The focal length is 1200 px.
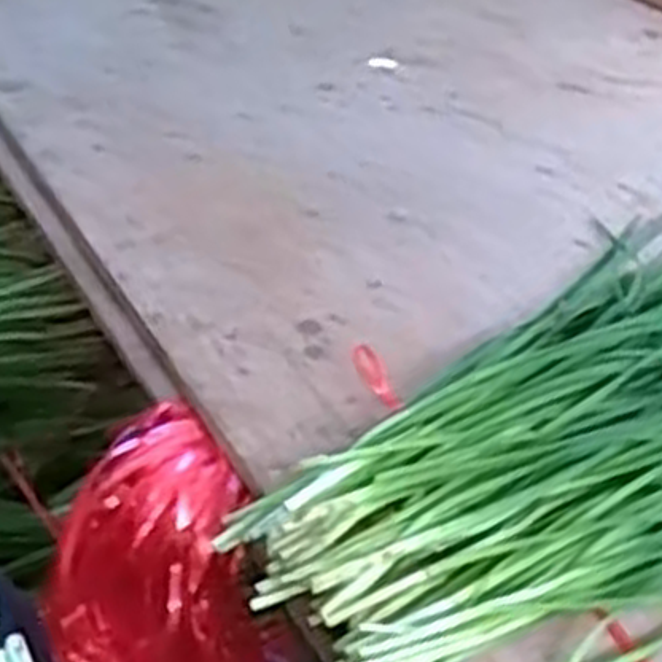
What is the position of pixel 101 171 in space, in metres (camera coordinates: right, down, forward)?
(-0.153, -0.107, 0.805)

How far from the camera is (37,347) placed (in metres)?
0.94

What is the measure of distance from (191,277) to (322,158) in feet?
0.59

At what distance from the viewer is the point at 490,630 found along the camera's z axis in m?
0.51

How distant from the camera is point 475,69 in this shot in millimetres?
997

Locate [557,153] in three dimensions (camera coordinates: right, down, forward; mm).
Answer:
(168, -132, 879)

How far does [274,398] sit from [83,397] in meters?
0.36

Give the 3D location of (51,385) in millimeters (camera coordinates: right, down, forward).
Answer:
(-218, 42, 956)

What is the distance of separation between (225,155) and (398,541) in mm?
395

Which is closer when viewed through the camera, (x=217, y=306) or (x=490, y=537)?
(x=490, y=537)

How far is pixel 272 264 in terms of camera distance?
740mm

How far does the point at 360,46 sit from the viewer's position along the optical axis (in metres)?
1.00

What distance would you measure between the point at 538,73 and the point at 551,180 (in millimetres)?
198

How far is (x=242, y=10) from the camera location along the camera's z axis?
1044 millimetres

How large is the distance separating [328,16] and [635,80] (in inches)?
10.72

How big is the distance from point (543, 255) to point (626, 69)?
33.6cm

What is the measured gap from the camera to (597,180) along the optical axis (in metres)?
0.85

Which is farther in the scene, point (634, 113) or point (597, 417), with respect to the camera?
point (634, 113)

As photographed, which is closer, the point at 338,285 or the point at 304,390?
the point at 304,390

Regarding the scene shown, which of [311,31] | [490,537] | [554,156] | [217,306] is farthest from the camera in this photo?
[311,31]

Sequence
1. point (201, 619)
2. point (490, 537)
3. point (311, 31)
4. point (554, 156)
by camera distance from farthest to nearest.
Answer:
point (311, 31), point (554, 156), point (201, 619), point (490, 537)

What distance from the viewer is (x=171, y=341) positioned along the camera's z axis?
2.231 feet

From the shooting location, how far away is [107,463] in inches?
24.78
